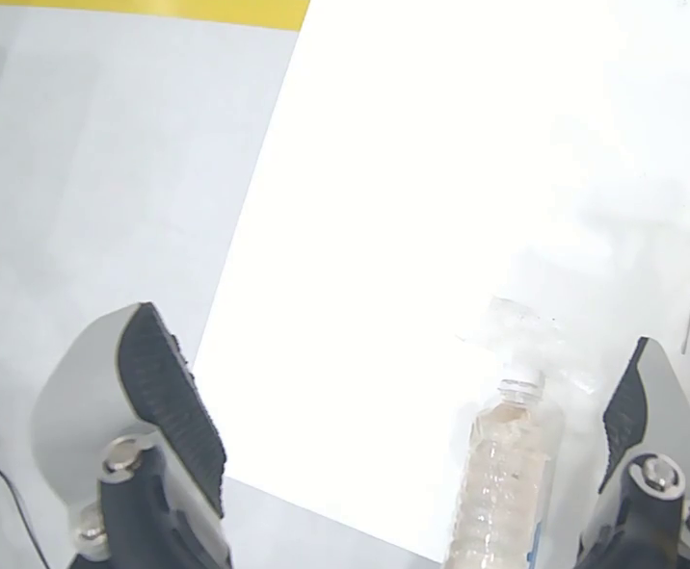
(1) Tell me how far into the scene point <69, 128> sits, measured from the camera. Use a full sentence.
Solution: Point <69, 128> appears at a camera distance of 138.9 centimetres.
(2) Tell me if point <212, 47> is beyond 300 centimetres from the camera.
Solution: no
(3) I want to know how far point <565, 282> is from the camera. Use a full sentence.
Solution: Relative to the camera, point <565, 282> sits at a depth of 36.0 centimetres.
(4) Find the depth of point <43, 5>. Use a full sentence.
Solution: The z-distance from the camera to point <43, 5> is 151.6 centimetres.
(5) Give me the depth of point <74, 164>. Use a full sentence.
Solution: Relative to the camera, point <74, 164> sits at a depth of 136.2 centimetres.
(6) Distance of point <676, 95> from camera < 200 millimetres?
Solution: no
